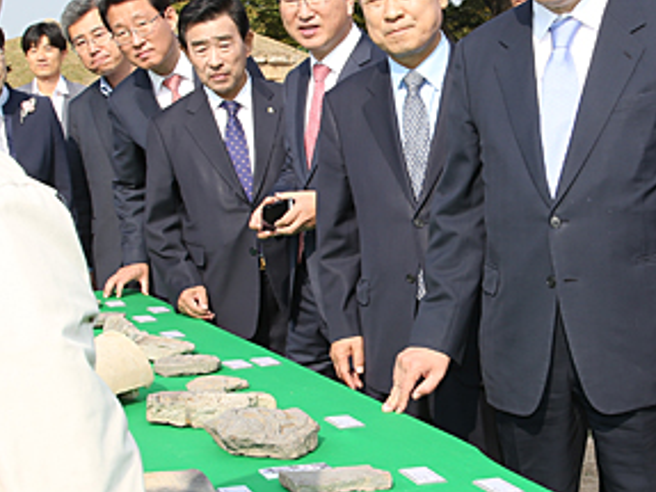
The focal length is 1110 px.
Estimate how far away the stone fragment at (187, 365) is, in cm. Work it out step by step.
Opposite edges: (153, 366), (221, 363)
Real size ≈ 21.1 cm
Size in the image = √((221 - 153)² + (366 - 363)²) = 68 px
Distance from the camera = focal length × real size / size in the image = 1110 × 21.1 / 68 = 344.4 cm
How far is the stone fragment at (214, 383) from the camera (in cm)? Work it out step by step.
Opposite edges: (186, 383), (249, 384)
Real size ≈ 18.2 cm
Size in the image = √((249 - 186)² + (384 - 383)²) = 63 px
Distance from the camera = focal length × real size / size in the image = 1110 × 18.2 / 63 = 320.7 cm
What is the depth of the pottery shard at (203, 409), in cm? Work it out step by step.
Opposite edges: (146, 406), (276, 406)
Real size ≈ 34.8 cm
Size in the image = 276 - 146 = 130 px
Distance from the camera = focal length × real size / size in the image = 1110 × 34.8 / 130 = 297.1 cm
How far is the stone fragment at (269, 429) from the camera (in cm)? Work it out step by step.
Opposite edges: (204, 429), (319, 432)
Real size ≈ 27.5 cm
Size in the image = √((319 - 204)² + (432 - 429)²) = 115 px
Distance from the camera = focal length × real size / size in the image = 1110 × 27.5 / 115 = 265.4 cm
